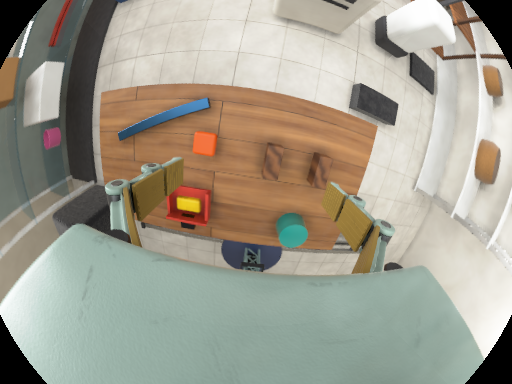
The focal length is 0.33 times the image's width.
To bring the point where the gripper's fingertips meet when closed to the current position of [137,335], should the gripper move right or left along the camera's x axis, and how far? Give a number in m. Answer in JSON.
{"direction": "left", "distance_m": 0.016}

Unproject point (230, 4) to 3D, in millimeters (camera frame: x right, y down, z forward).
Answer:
(-195, -1436, 726)

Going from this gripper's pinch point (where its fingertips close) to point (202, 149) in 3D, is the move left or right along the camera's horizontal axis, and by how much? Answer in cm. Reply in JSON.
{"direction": "left", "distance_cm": 15.6}

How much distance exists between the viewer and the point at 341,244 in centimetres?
159.4

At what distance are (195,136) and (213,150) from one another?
0.226 feet

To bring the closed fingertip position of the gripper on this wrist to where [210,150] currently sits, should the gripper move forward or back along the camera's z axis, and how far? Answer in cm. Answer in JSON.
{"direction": "forward", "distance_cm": 27.7}

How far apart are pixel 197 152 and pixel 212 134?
0.071m

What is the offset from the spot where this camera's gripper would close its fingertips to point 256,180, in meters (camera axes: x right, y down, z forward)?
(0.002, -0.024, 0.344)

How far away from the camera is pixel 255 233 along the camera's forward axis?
0.630 meters

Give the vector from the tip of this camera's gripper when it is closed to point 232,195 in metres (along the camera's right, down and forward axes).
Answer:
(-0.078, 0.024, 0.365)

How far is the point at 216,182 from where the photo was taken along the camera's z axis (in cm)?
54.6

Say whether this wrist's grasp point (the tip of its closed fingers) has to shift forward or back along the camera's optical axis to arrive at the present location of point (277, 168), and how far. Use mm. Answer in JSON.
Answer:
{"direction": "forward", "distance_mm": 265}

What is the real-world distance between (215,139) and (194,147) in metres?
0.068

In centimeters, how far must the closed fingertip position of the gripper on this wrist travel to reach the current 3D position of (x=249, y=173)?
33.8

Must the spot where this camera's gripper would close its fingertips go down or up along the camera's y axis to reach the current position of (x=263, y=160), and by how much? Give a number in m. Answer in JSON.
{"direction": "up", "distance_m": 0.084}

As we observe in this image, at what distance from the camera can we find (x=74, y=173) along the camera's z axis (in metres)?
1.210

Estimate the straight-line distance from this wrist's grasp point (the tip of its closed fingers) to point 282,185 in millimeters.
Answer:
361

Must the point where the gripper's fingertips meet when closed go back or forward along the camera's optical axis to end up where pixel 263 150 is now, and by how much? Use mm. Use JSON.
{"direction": "forward", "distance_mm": 304}

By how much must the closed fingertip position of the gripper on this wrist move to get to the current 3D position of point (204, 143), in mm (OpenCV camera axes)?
(-149, -128, 268)

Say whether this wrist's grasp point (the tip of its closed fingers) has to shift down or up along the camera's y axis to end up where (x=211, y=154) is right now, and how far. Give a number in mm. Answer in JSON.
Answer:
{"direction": "up", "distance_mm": 98}
